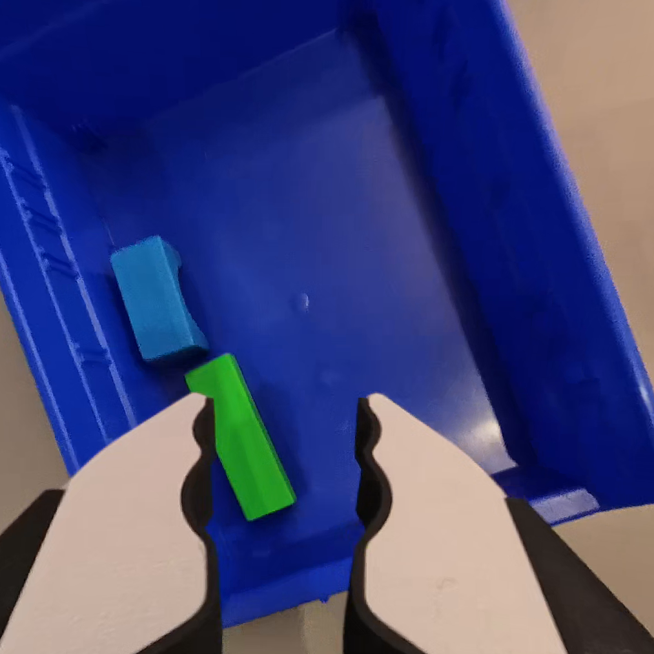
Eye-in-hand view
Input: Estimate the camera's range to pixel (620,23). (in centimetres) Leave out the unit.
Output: 31.5
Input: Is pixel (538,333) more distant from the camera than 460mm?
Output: No.
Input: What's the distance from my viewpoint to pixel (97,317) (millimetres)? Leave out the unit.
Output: 258
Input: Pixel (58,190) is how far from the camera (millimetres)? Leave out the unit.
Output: 281
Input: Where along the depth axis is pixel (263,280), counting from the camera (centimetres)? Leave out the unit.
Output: 30.6
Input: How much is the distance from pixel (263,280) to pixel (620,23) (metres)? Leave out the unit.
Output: 0.222
